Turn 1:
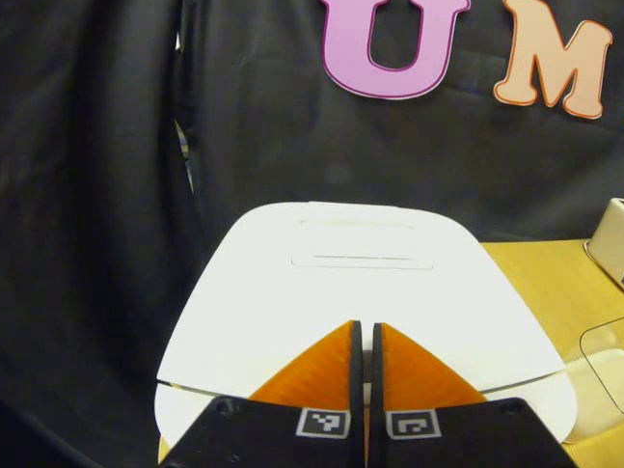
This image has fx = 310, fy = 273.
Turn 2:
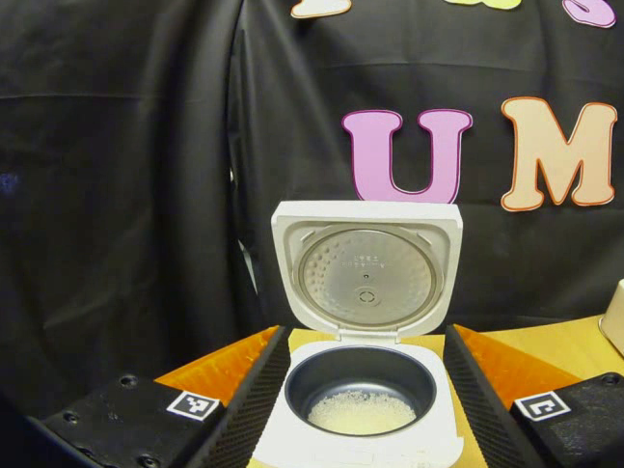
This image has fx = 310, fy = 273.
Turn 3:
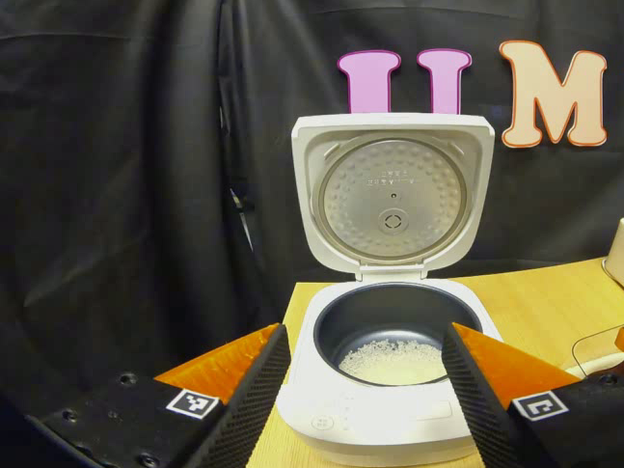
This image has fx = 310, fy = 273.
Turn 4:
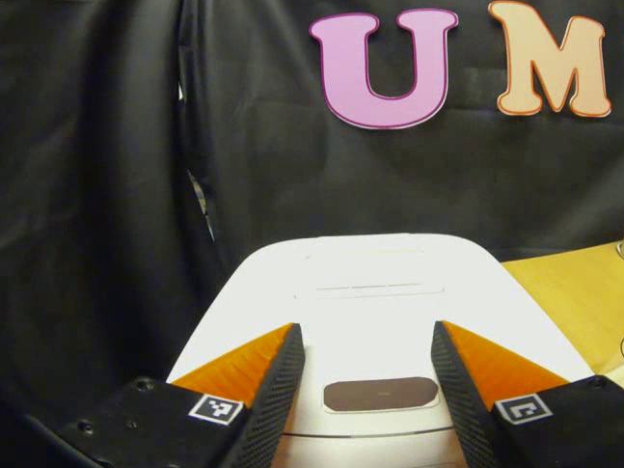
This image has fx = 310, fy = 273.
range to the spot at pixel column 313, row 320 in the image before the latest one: 0.36 m.
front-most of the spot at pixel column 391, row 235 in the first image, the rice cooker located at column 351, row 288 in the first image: The rice cooker located at column 351, row 288 in the first image.
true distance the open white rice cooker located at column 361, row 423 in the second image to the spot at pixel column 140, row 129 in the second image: 0.68 m.
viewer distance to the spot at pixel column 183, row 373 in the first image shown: 0.13 m.
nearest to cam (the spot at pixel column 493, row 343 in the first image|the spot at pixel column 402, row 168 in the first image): The spot at pixel column 493, row 343 in the first image.
